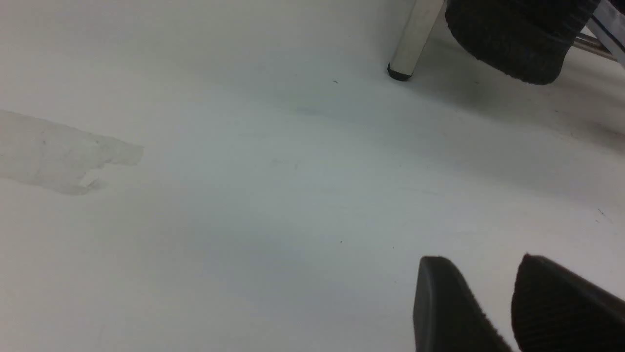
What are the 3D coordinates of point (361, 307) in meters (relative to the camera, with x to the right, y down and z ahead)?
(0.024, 0.066, 0.231)

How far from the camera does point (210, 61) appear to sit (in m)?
0.338

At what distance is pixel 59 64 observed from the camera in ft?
0.978

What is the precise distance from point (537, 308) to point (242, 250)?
0.161 meters

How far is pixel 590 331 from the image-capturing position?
0.087 metres

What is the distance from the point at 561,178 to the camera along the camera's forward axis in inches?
13.72

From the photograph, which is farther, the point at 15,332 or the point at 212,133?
the point at 212,133

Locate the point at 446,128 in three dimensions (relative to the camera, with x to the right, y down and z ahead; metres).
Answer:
(0.105, -0.042, 0.354)

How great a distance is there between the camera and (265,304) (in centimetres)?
21.9

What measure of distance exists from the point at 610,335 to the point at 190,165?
22.7 centimetres

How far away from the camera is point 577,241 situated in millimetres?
305

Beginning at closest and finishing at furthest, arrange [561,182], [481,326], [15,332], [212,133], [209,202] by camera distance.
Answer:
[481,326]
[15,332]
[209,202]
[212,133]
[561,182]

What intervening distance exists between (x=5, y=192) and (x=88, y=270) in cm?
6.5

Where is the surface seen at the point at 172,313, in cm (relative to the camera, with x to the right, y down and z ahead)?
(-6.6, 6.1, 20.5)

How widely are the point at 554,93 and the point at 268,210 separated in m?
0.338

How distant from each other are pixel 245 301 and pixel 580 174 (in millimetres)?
294

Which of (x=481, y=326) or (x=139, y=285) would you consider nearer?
(x=481, y=326)

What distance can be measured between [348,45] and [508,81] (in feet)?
0.533

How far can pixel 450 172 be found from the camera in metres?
0.320

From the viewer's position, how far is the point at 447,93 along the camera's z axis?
0.390 m

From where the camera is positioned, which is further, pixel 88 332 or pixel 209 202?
pixel 209 202

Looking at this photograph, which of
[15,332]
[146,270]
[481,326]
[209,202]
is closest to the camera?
[481,326]

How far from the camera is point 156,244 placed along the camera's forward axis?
0.743 feet
